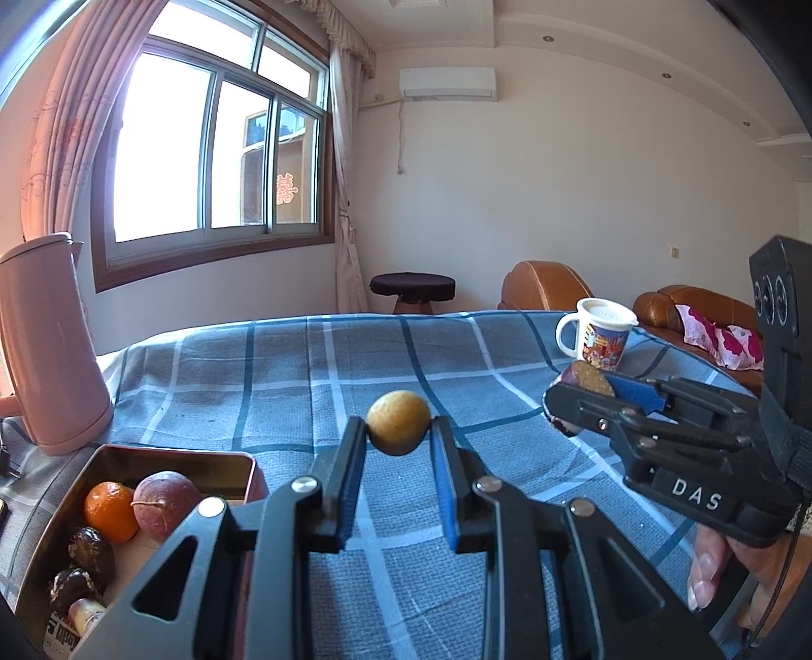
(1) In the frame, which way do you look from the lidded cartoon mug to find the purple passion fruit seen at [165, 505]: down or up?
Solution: Down
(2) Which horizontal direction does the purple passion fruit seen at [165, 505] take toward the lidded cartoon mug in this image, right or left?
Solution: Right
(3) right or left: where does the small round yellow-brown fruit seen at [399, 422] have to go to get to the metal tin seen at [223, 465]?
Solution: Left
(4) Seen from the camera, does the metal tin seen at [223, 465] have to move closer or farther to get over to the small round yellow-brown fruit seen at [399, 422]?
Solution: Closer
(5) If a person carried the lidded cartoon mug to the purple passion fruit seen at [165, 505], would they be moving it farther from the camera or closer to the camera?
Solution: Closer
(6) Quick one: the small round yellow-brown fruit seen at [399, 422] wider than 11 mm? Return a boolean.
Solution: True
